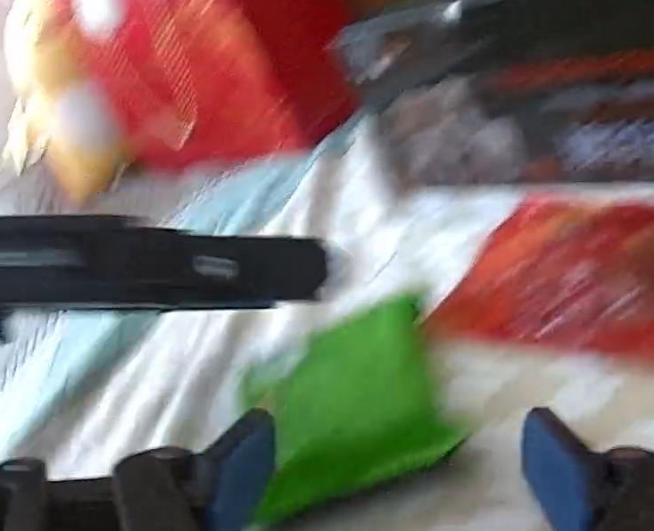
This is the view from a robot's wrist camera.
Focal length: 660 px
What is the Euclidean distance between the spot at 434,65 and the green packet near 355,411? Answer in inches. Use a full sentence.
distance from the spot at 434,65 to the green packet near 355,411 is roughly 5.8 in
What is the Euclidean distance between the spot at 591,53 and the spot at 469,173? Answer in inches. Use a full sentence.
distance from the spot at 591,53 to the spot at 469,173 is roughly 3.3 in
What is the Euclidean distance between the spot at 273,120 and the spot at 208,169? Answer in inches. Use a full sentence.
distance from the spot at 273,120 to the spot at 208,169 is roughly 3.4 in
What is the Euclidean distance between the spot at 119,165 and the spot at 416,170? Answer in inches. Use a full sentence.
distance from the spot at 119,165 to the spot at 416,170 is roughly 14.3 in
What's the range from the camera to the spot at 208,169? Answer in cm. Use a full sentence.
The distance from the camera to the spot at 208,169 is 49.2 cm.
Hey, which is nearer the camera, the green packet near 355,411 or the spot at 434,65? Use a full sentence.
Looking at the green packet near 355,411 and the spot at 434,65, the camera sits closer to the green packet near 355,411.
